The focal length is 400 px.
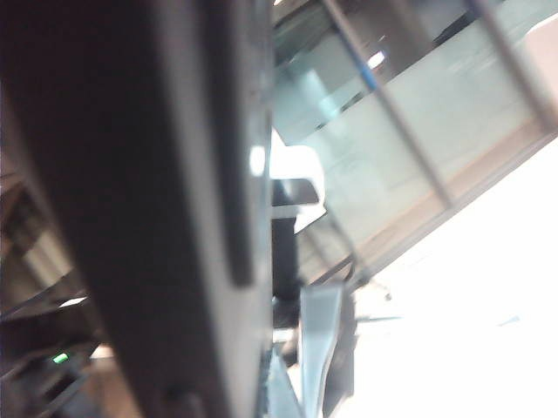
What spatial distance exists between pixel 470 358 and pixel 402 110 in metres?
2.912

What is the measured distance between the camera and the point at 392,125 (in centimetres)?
325.9

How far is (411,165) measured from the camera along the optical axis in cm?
326.3

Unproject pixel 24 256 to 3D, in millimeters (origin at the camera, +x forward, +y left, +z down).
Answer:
(4703, 3060, 575)

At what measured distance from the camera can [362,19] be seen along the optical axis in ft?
10.706

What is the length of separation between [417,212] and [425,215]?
0.077 m

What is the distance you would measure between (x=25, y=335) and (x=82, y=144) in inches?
17.51

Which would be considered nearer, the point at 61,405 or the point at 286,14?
the point at 61,405

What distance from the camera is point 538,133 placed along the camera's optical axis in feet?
10.531

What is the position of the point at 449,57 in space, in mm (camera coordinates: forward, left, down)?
(3236, -1343, -1219)

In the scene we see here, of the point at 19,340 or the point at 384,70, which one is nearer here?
the point at 19,340

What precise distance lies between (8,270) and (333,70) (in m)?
4.387

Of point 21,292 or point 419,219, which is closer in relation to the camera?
point 419,219

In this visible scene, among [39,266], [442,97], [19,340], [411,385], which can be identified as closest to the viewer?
[19,340]

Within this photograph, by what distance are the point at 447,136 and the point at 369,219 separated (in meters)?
0.926

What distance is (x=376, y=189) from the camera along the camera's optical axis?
3276 millimetres

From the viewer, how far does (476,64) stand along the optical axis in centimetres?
322.7

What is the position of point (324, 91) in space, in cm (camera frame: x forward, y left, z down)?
(330.2, -33.9, -96.6)

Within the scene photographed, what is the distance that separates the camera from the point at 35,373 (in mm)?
416

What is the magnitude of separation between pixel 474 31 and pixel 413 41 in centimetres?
48.7

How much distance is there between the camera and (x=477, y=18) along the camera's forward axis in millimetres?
3212

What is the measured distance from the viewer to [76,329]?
0.379 metres

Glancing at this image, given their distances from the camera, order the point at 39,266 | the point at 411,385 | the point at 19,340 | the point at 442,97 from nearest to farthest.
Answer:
the point at 19,340 → the point at 411,385 → the point at 442,97 → the point at 39,266
